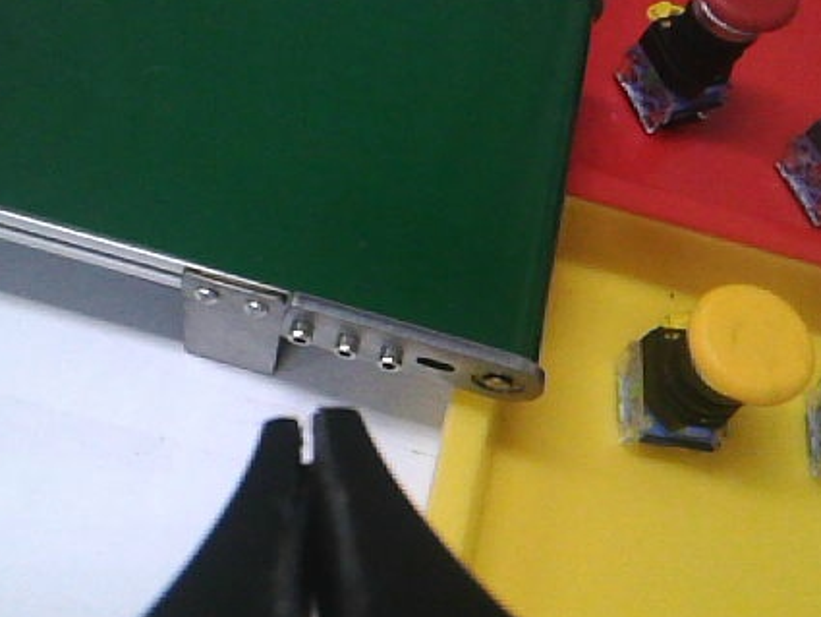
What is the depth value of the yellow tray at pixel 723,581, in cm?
That's 32.4 cm.
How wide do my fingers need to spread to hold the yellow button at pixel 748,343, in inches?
roughly 1.4 in
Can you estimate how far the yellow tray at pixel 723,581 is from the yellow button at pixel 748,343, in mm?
Approximately 94 mm.
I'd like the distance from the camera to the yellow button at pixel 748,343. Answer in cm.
Roughly 28.4 cm.
